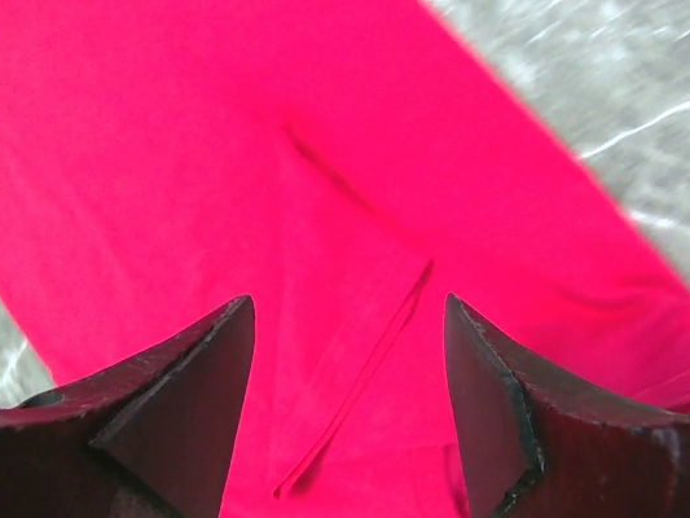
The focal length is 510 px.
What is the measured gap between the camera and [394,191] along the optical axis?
0.27m

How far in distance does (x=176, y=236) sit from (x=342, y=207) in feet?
0.37

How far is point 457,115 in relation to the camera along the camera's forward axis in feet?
0.83

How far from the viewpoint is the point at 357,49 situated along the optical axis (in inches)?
10.53

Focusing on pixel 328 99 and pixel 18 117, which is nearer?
pixel 328 99

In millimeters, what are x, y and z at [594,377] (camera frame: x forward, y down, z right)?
(245, 58, 122)

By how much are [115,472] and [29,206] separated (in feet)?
1.15

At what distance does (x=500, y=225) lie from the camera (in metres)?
0.25

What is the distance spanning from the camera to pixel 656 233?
236 mm

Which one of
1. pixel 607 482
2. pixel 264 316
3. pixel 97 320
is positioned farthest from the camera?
pixel 97 320

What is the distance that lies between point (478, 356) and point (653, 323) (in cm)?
17.7

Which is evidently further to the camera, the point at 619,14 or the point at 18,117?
the point at 18,117

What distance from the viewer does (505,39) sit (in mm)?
249

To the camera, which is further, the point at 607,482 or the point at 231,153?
the point at 231,153

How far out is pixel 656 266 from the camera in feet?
0.75

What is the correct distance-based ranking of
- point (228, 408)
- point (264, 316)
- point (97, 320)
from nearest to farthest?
point (228, 408)
point (264, 316)
point (97, 320)

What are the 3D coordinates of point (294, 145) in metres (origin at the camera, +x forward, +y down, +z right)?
(0.284, -0.063, -0.028)

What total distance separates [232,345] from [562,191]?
183 mm

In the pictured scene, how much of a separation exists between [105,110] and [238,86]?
0.10 m

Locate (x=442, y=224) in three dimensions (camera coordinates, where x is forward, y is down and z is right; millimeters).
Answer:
(261, -18, 50)

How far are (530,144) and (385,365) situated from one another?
5.52 inches

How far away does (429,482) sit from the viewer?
0.28 m

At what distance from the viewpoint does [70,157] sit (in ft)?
1.12
